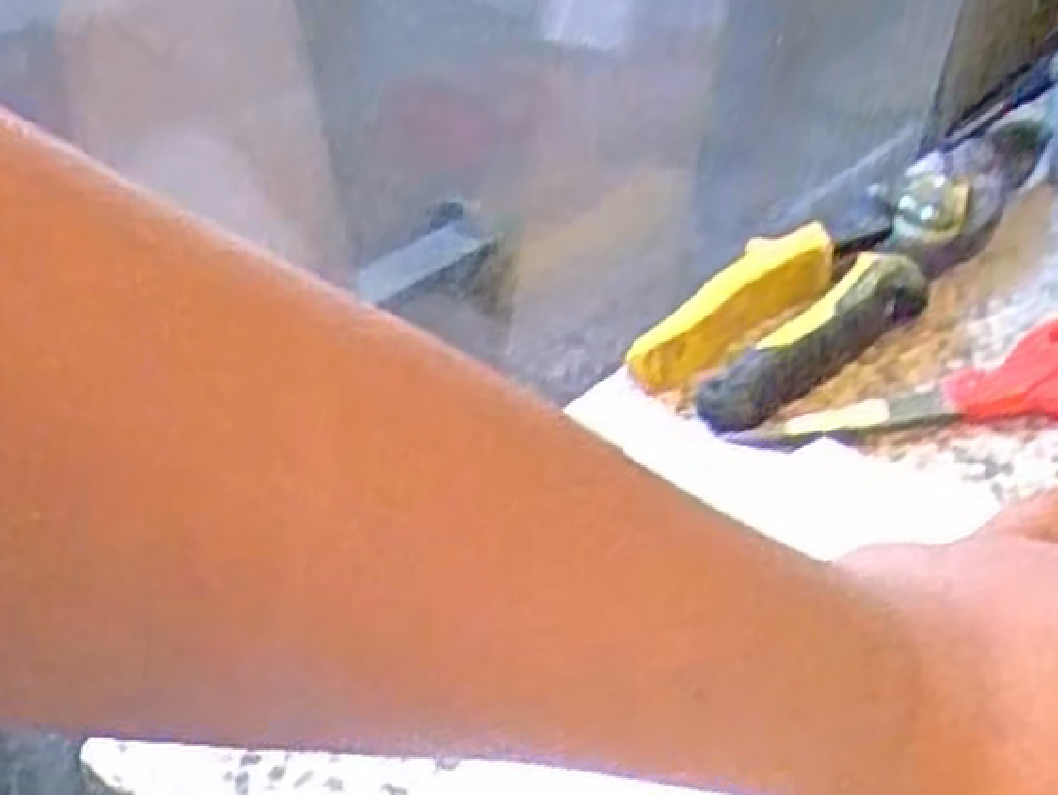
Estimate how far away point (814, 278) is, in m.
0.550
